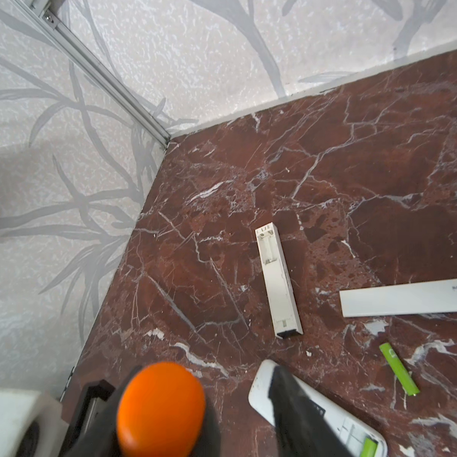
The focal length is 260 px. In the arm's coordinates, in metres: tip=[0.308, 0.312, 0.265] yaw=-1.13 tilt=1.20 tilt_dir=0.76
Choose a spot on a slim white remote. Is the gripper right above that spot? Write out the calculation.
Slim white remote: at (278, 281)
Spot straight below the gripper: (360, 406)
Offset right in the image ≈ -0.052 m
Offset up in the image ≈ 0.134 m
Image right, in the arm's axes = (cos(yaw), sin(yaw)) = (cos(-1.13), sin(-1.13)) = (0.427, -0.904)
Image up, in the arm's axes = (-sin(yaw), cos(yaw)) = (0.904, 0.427)
Move = offset right × image right + offset up × image up = -0.052 × (0.427, -0.904) + 0.134 × (0.904, 0.427) = (0.099, 0.104) m
Goal = tip + move = (0.308, 0.312) + (0.099, 0.104) = (0.407, 0.416) m
Distance to move = √(0.099² + 0.104²) = 0.144 m
Lined up (within 0.02 m)? 0.144 ≥ 0.02, so no
